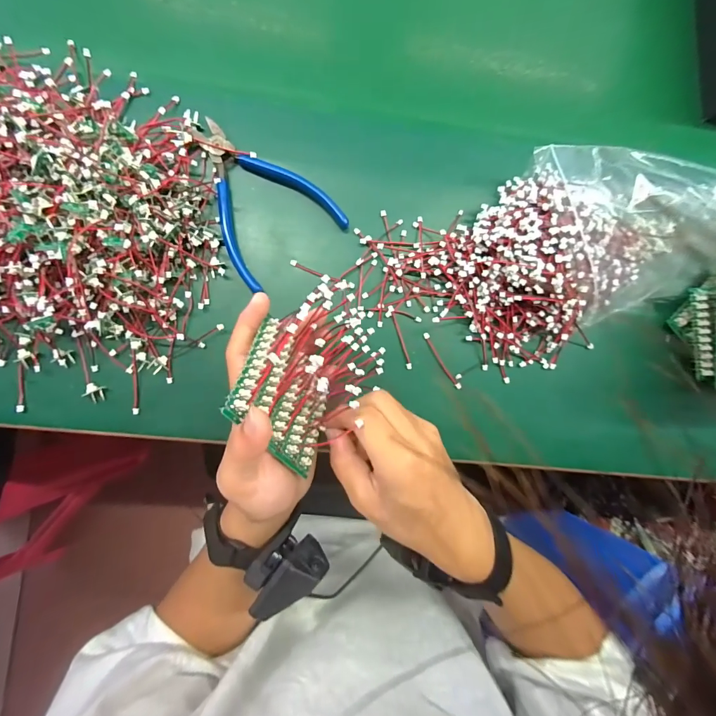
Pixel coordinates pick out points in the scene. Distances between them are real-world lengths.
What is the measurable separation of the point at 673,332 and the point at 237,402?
389mm

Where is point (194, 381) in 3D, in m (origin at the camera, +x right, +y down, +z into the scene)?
(-0.141, 0.020, 0.317)

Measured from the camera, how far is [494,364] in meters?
0.331

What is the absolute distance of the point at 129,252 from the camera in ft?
0.910

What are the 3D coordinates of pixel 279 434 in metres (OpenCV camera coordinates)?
(-0.049, 0.049, 0.232)

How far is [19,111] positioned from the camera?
258 mm

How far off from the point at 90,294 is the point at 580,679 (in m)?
0.471

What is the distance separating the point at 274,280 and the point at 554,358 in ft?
0.852

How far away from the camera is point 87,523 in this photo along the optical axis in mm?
834

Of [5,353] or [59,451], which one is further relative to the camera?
[59,451]

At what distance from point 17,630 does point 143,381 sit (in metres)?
0.822

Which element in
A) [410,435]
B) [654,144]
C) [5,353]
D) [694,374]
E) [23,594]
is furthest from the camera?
[23,594]

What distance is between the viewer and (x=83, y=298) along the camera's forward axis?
0.277m

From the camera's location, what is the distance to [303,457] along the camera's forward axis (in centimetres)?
25.7

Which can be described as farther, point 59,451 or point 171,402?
point 59,451

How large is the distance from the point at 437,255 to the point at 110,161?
10.34 inches

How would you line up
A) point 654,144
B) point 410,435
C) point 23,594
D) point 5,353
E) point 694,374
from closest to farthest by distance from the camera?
point 410,435, point 5,353, point 694,374, point 654,144, point 23,594

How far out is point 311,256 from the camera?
32.1 centimetres

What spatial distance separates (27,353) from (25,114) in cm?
17.3

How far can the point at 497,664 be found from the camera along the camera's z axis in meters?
0.315

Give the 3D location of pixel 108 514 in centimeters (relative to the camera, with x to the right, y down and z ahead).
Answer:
(-59.1, 37.1, 86.9)

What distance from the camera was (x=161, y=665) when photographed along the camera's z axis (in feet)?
0.910

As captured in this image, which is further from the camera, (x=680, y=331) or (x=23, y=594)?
(x=23, y=594)
